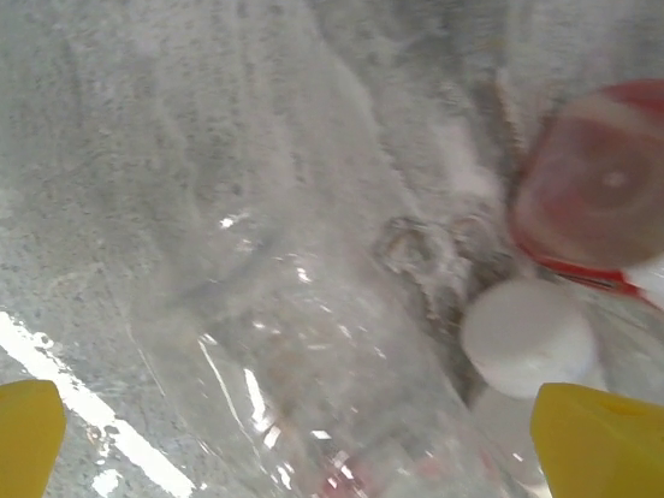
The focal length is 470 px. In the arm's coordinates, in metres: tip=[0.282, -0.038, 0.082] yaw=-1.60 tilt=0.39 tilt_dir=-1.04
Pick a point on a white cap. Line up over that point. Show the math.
White cap: at (526, 338)
Going straight down, the gripper lands at: (223, 285)
Gap right in the image ≈ 0.094 m
Gap up in the image ≈ -0.018 m
Image right, in the arm's axes = (cos(yaw), sin(yaw)) = (cos(-1.60), sin(-1.60)) = (-0.029, -1.000)
Image up, in the arm's axes = (-sin(yaw), cos(yaw)) = (1.000, -0.029)
Move = gap right × image right + gap up × image up = 0.094 × (-0.029, -1.000) + (-0.018) × (1.000, -0.029) = (-0.021, -0.093) m
Target = tip + move = (0.282, -0.038) + (-0.021, -0.093) = (0.261, -0.131) m
Length of the move = √((-0.021)² + (-0.093)²) = 0.095 m
Lined up already (within 0.02 m)? 0.095 ≥ 0.02, so no
